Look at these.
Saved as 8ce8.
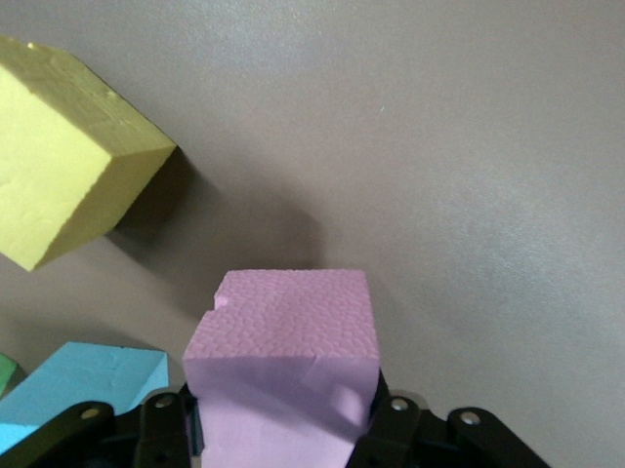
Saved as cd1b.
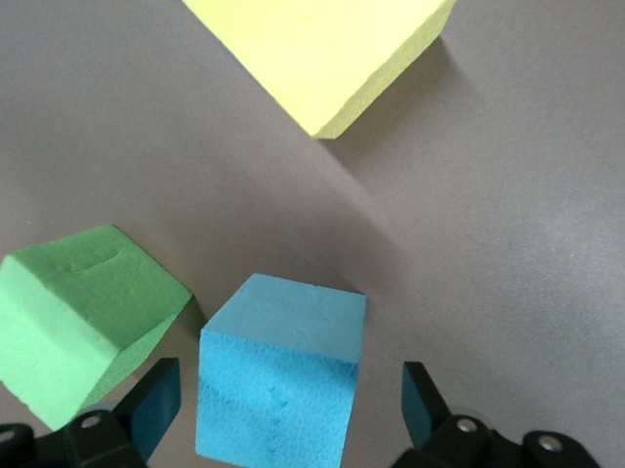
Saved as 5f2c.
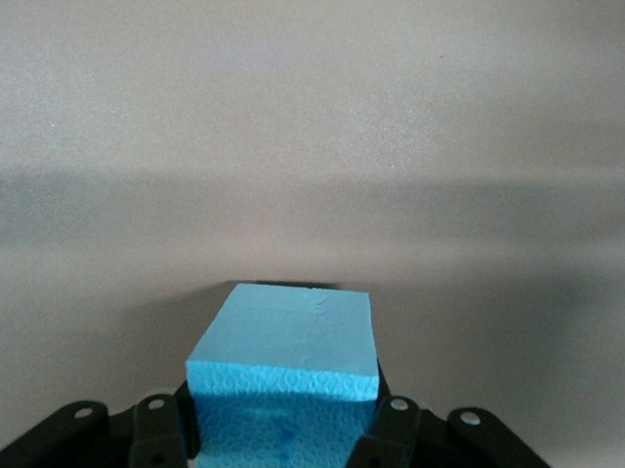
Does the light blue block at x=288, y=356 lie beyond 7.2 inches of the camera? No
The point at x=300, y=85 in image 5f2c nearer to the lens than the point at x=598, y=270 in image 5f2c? Yes
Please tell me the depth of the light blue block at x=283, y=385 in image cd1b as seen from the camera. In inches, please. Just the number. 5.4
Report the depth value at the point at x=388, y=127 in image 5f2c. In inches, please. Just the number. 7.0
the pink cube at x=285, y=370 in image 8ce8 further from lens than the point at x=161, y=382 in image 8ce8 No
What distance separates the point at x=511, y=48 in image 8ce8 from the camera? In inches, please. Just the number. 6.6
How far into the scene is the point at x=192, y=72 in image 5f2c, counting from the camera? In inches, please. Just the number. 6.3
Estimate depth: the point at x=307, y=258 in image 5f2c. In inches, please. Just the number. 7.2
